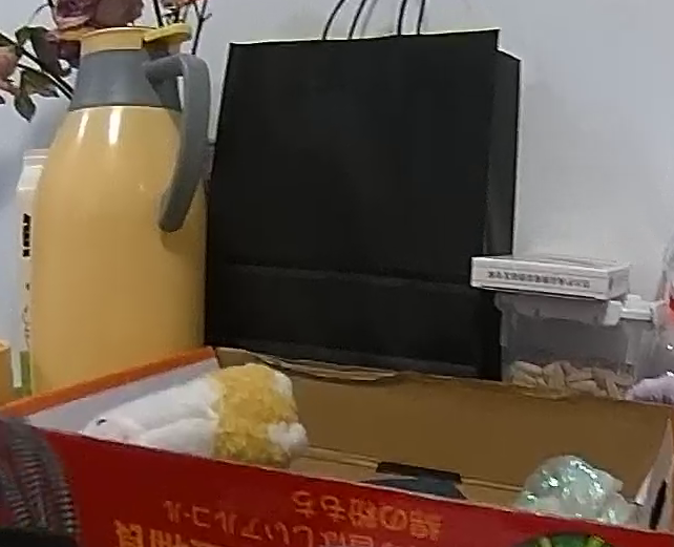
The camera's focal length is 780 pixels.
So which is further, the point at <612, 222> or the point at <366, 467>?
The point at <612, 222>
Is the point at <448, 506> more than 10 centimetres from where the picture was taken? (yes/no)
Yes
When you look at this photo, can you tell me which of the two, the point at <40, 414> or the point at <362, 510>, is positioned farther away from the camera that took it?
The point at <40, 414>
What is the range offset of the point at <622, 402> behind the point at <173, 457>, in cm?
14.1 centimetres
